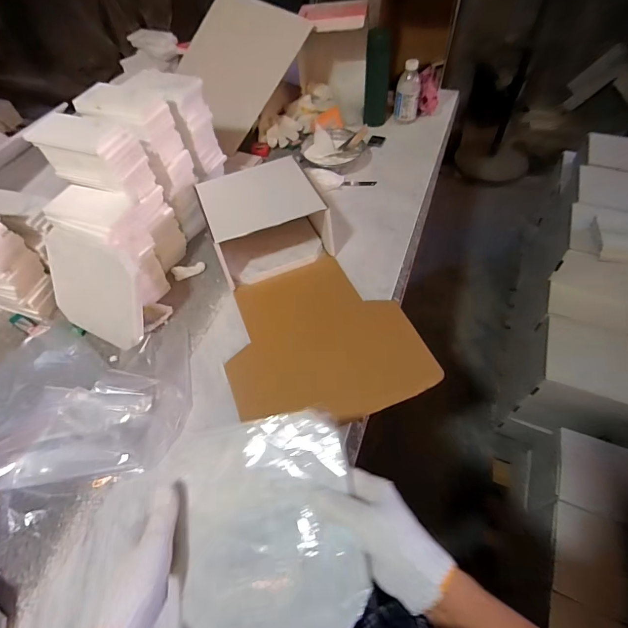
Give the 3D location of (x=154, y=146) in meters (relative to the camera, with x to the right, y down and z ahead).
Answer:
(-0.305, -0.321, 0.721)

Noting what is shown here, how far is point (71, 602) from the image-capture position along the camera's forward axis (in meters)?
0.489

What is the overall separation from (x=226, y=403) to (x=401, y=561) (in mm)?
374

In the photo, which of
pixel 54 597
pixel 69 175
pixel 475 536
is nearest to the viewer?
pixel 54 597

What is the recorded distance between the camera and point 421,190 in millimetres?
943

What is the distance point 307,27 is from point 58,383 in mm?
1048

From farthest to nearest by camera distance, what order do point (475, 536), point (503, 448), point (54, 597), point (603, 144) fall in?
point (503, 448) → point (603, 144) → point (475, 536) → point (54, 597)

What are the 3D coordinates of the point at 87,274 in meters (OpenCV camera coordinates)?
(-0.407, -0.071, 0.679)

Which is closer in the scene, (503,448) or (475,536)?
(475,536)

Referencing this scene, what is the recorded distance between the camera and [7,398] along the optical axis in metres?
0.679

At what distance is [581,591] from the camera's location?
73.9cm

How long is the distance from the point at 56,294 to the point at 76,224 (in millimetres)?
165

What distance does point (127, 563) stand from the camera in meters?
0.381

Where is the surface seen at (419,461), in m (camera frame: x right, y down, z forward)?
(0.364, 0.506, 1.340)

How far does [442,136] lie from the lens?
1.092 metres

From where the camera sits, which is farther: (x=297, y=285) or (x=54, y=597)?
(x=297, y=285)

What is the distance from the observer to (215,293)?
800 millimetres

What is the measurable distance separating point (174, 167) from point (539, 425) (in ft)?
3.706

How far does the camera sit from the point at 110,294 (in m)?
0.669

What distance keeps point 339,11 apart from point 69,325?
1.081 meters

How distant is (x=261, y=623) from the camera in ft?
1.233

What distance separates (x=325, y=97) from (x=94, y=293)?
935mm

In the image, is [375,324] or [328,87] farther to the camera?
[328,87]
